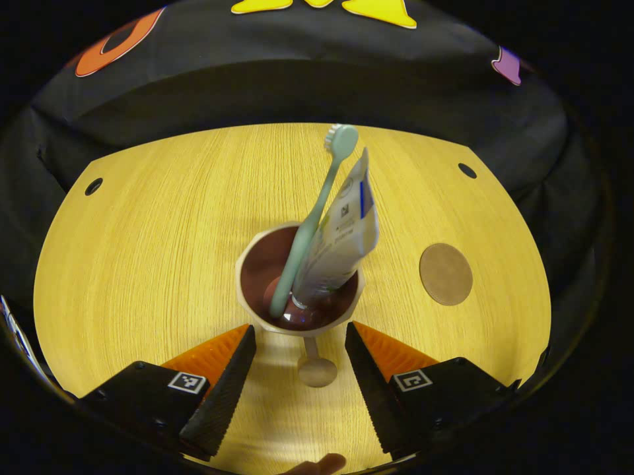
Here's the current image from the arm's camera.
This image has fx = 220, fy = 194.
What is the Euclidean distance between the spot at (388, 290) and the spot at (182, 375) in centimetres? Answer in a sentence.
The segment joining the spot at (388, 290) and the spot at (182, 375) has a length of 21.8 cm.
what depth is the spot at (160, 287) at
Answer in centimetres. Answer in a sentence.
The spot at (160, 287) lies at roughly 19.2 cm from the camera.
Where along the depth axis is the spot at (388, 290), counting from the camera in centimetres? Use a full sentence.
The distance from the camera to the spot at (388, 290) comes out to 22.5 cm.
What depth would a depth sensor at the camera report for the spot at (444, 337) in centimetres? Answer in a sentence.
The distance from the camera to the spot at (444, 337) is 19.8 cm.
Say which is more distant from the camera: the spot at (182, 375) or the spot at (444, 175). Answer in a sentence.
From the camera's viewpoint, the farther of the spot at (182, 375) and the spot at (444, 175) is the spot at (444, 175).
Find the distance between the spot at (316, 158) and the camera. Answer in centimetres. Answer in a sentence.
The distance from the camera to the spot at (316, 158) is 34.2 cm.
How distant is the spot at (316, 158) from the spot at (444, 337) in centimetres? Answer in a sentence.
The distance separating the spot at (444, 337) and the spot at (316, 158) is roughly 36.4 cm.
Under 30 cm from the camera, the spot at (355, 394)? True or false?
true
